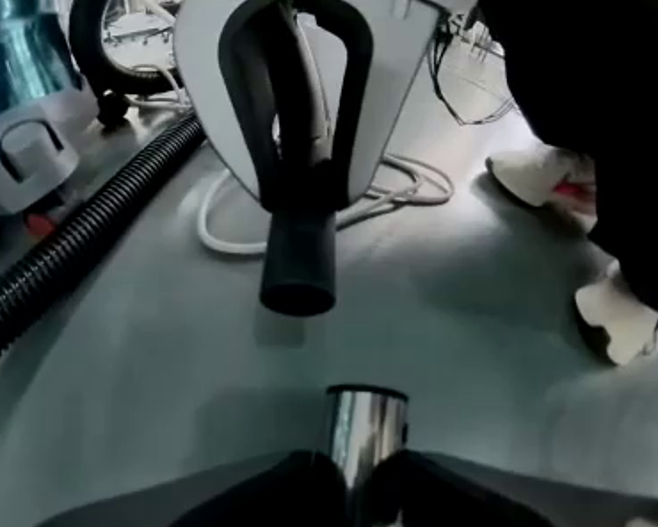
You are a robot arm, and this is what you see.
Which one is deeper in the image, pixel column 216, row 170 or the black tube located at column 299, row 248? Not visible? Then just say 'missing'. Answer: Comparing pixel column 216, row 170 and the black tube located at column 299, row 248, the more distant object is pixel column 216, row 170.
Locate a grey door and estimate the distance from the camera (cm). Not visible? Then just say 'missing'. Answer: missing
Which one is closer to the lens, pixel column 555, row 173 or pixel column 191, row 342, in this image? Answer: Of pixel column 555, row 173 and pixel column 191, row 342, the one in front from the camera's view is pixel column 191, row 342.
